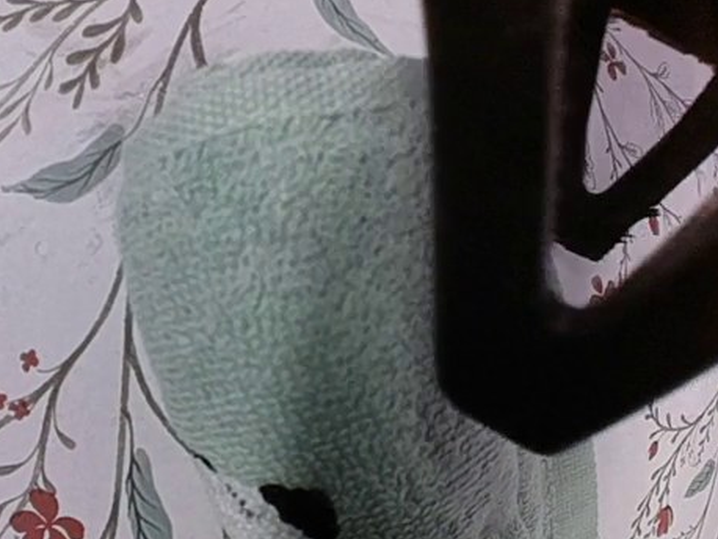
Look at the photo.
Let me know the depth of point (79, 257). Report lengths in centimetres. About 9.3 cm.
For this image, determine the depth of point (124, 314). Report lengths in centimetres. About 9.6 cm.
Estimate depth: point (118, 82). Report lengths in centimetres. About 9.9 cm.
At what distance from the camera does point (712, 14) appear in centimetres? About 9.1 cm.
the camera and point (323, 379) more than 3 cm apart? Yep.
Say the depth of point (657, 171). Report lengths in centimetres. About 10.8 cm.
How far does the camera sit from point (107, 173) in centimetres? About 9.7 cm.
